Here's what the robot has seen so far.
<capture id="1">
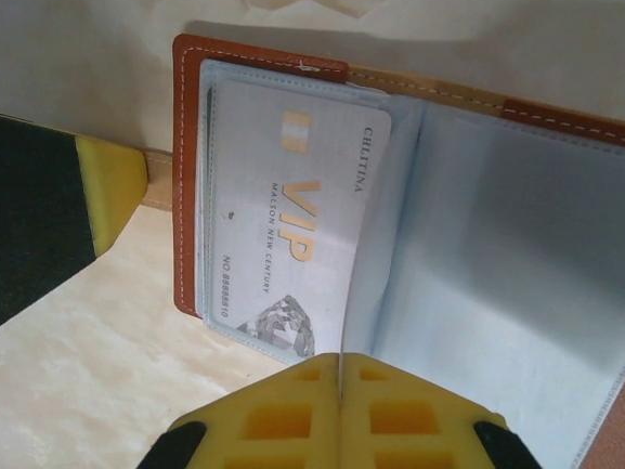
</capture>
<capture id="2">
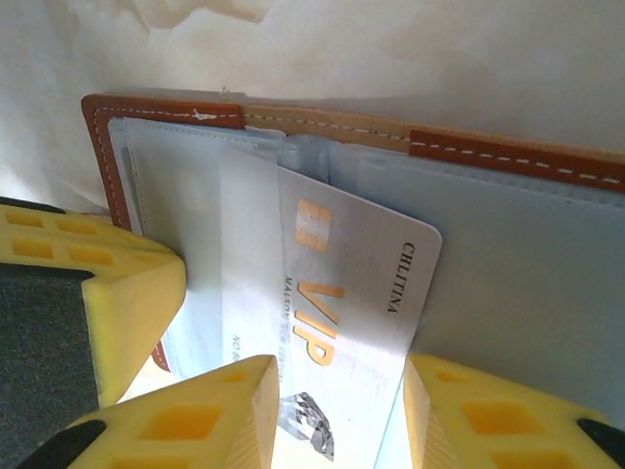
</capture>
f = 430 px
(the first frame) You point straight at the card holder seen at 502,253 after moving five centimetres right and one centimetre up.
